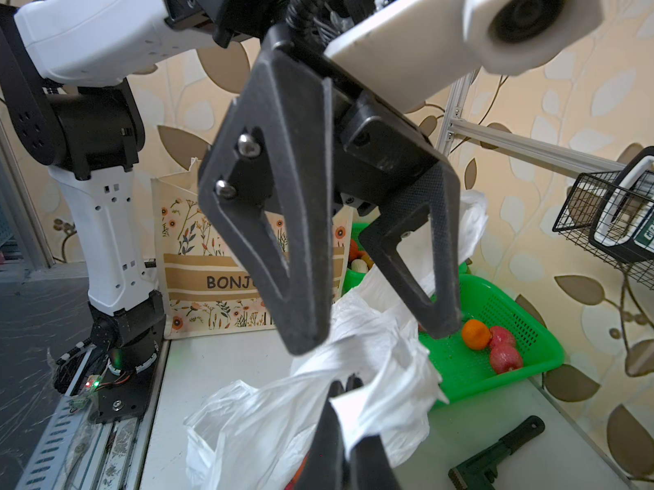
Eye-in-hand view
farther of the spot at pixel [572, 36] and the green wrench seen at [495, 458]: The green wrench seen at [495, 458]
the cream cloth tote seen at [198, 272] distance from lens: 51.2 centimetres
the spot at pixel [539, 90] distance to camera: 55.3 centimetres
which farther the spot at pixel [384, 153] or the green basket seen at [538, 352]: The green basket seen at [538, 352]
